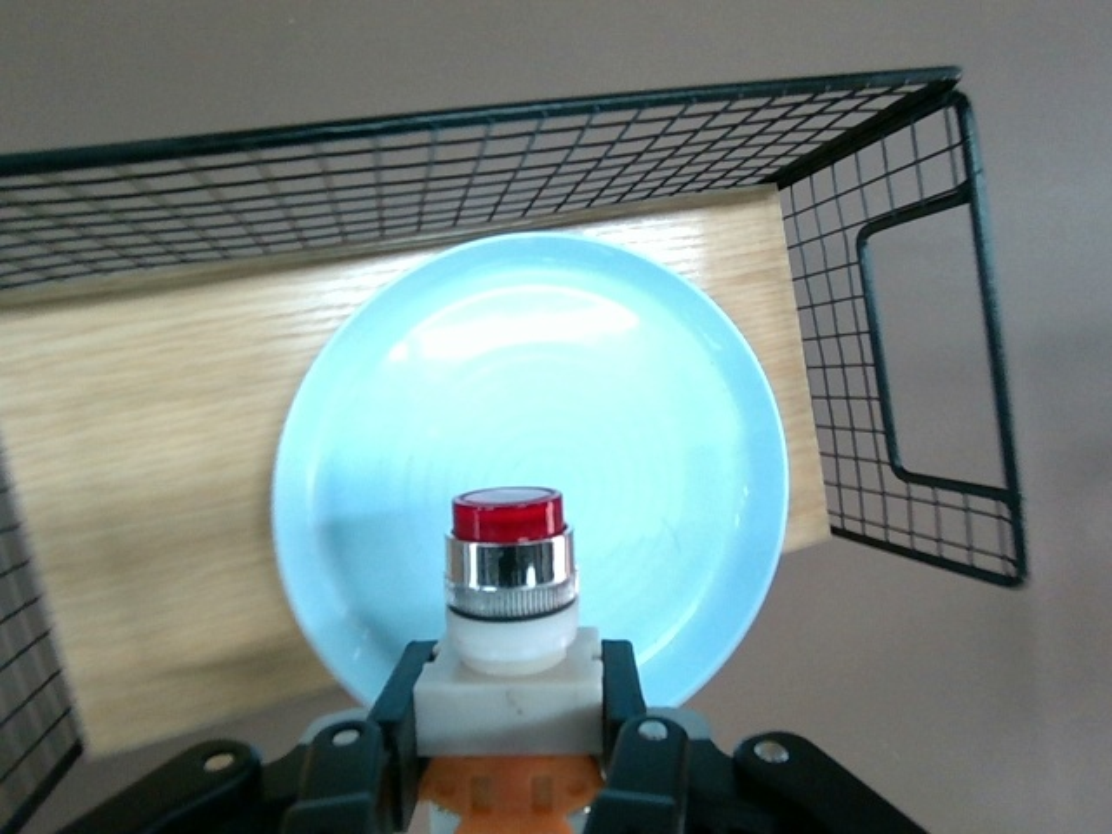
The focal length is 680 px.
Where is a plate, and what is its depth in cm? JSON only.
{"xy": [572, 400], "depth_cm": 24.7}
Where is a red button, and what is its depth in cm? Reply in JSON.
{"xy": [508, 602], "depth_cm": 13.3}
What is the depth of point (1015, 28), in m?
0.486
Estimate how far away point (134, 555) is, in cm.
21.5
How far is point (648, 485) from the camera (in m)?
0.257
